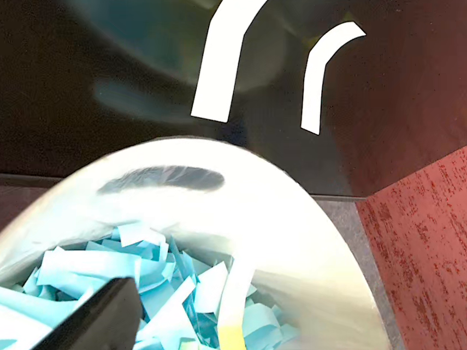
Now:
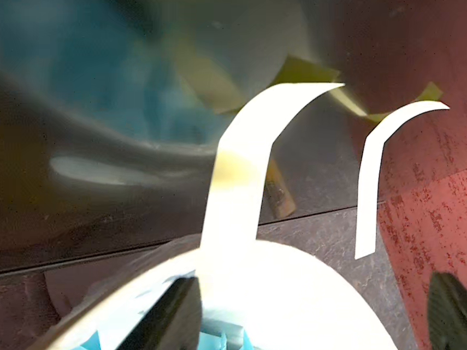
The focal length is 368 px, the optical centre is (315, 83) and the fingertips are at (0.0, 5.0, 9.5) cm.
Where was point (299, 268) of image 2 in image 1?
[264, 177]
